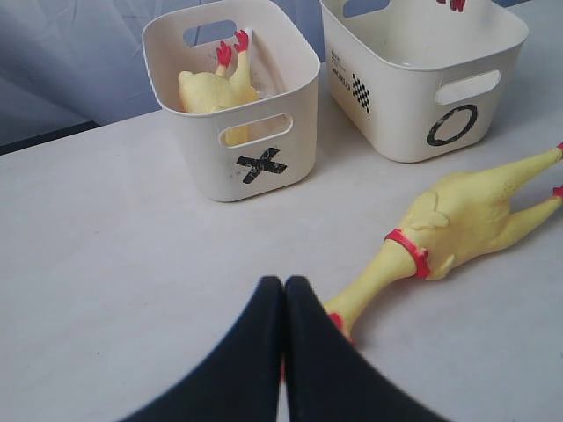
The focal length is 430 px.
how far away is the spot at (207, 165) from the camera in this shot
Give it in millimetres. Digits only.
476
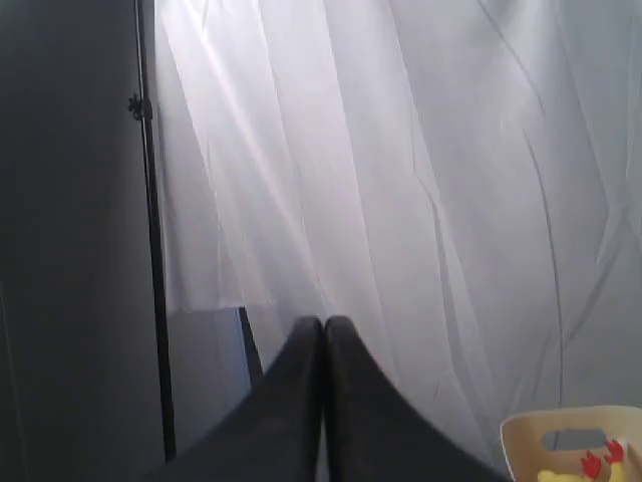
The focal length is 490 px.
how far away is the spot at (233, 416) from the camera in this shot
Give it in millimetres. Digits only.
75
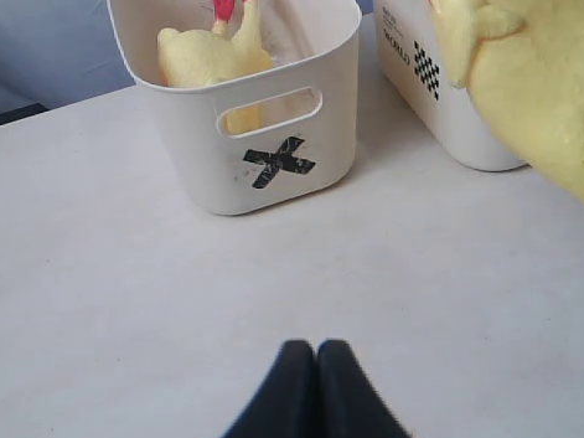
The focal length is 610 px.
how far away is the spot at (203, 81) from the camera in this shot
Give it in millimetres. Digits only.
485
